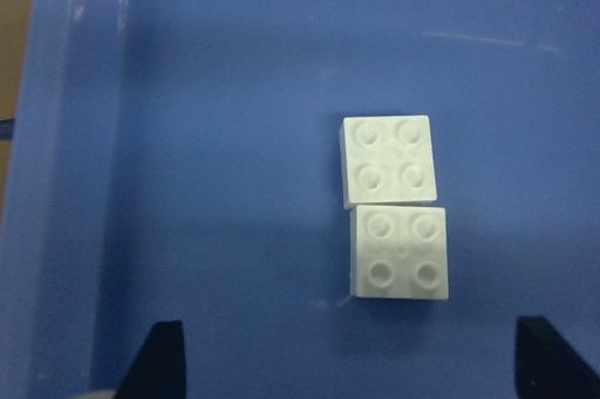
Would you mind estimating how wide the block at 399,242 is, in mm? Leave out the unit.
37
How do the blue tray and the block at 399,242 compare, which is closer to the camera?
block
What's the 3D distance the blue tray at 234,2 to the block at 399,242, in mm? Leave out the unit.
131
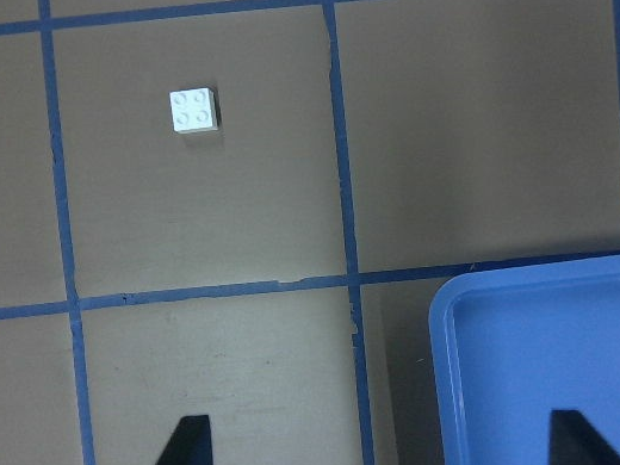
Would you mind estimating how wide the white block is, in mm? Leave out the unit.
36
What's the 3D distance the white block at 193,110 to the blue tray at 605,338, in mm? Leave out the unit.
393
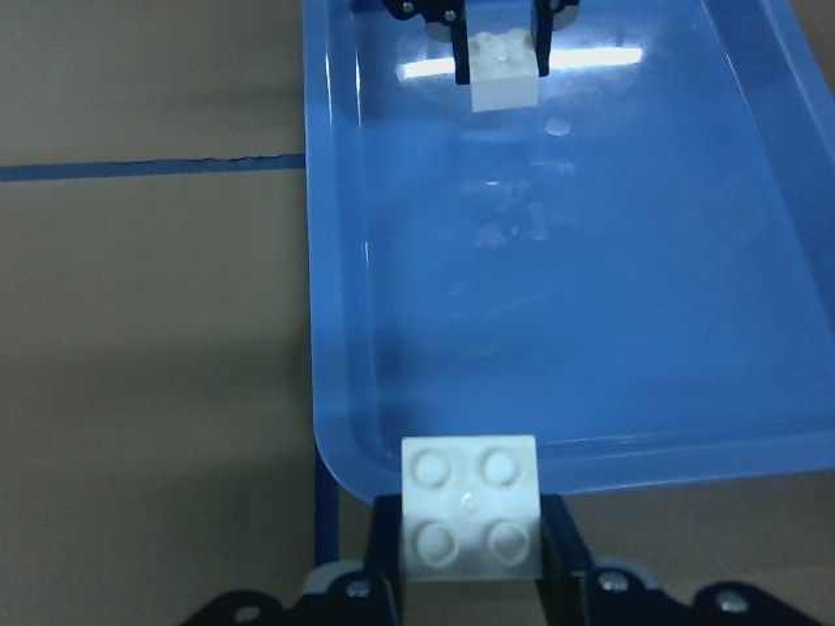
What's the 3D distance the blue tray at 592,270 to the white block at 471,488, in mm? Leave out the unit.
188
